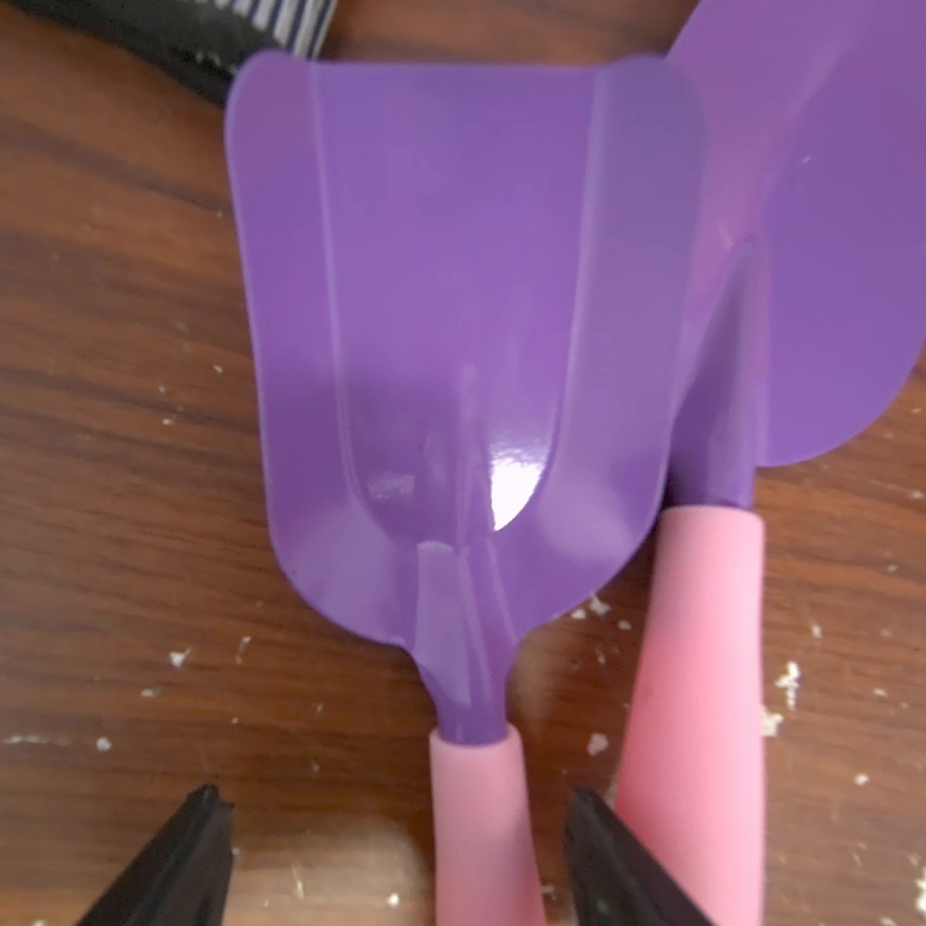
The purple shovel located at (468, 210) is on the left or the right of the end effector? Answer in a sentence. The purple shovel located at (468, 210) is positioned to the gripper's right.
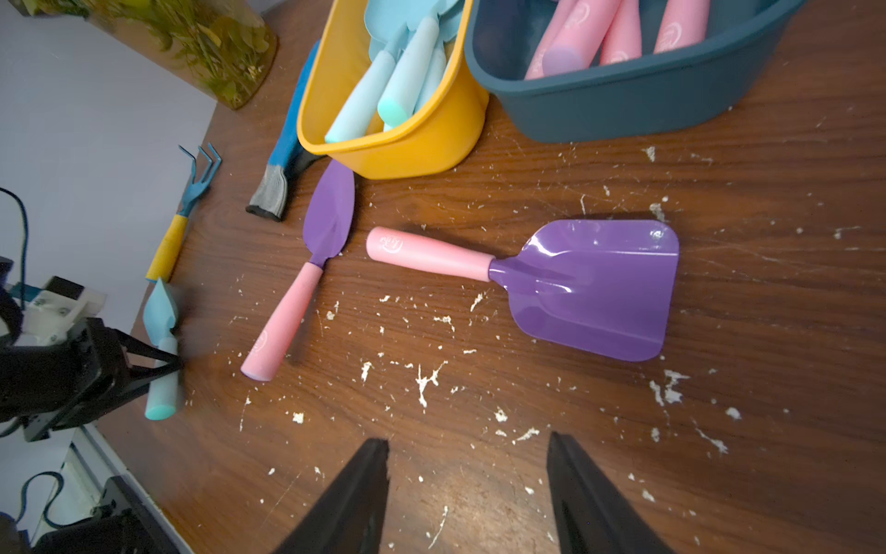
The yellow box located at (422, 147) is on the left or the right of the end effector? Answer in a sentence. The yellow box located at (422, 147) is positioned to the gripper's left.
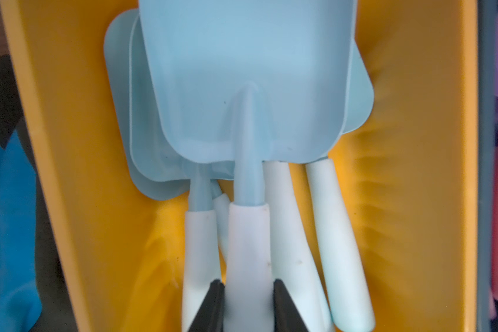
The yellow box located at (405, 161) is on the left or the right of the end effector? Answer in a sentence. The yellow box located at (405, 161) is positioned to the gripper's right.
